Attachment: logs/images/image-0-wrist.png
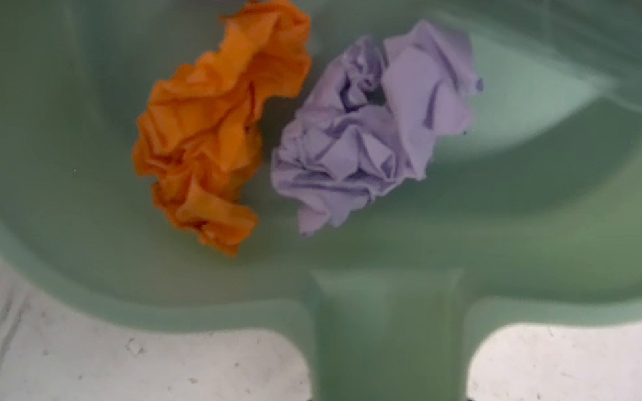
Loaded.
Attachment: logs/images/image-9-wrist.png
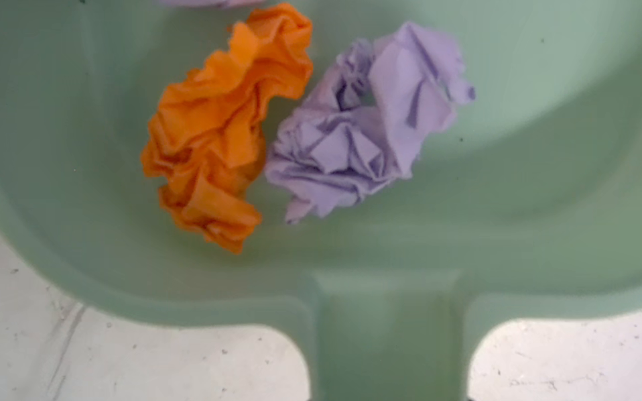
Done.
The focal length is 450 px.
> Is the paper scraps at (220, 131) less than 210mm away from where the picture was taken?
Yes
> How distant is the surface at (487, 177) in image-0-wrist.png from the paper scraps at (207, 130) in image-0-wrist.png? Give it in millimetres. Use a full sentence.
distance from the paper scraps at (207, 130) in image-0-wrist.png to the surface at (487, 177) in image-0-wrist.png is roughly 58mm
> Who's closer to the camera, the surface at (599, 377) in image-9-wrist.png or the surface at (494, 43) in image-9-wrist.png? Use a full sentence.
Between the surface at (494, 43) in image-9-wrist.png and the surface at (599, 377) in image-9-wrist.png, the nearer to the camera turns out to be the surface at (494, 43) in image-9-wrist.png.
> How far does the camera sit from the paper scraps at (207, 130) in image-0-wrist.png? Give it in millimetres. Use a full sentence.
The paper scraps at (207, 130) in image-0-wrist.png has a depth from the camera of 88mm.
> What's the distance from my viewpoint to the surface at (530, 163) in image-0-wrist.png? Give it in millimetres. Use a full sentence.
The range from the camera to the surface at (530, 163) in image-0-wrist.png is 93mm.
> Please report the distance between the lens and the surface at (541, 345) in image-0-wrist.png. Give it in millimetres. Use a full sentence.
The surface at (541, 345) in image-0-wrist.png has a depth from the camera of 112mm.
